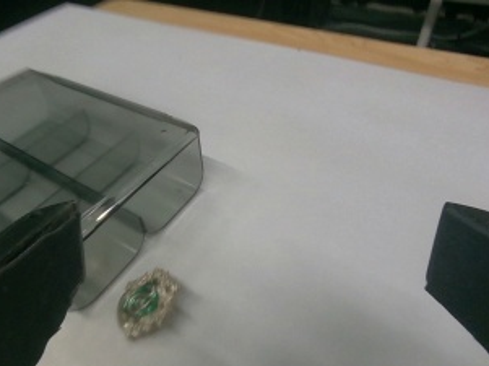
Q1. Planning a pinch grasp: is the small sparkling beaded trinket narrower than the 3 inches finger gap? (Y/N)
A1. Y

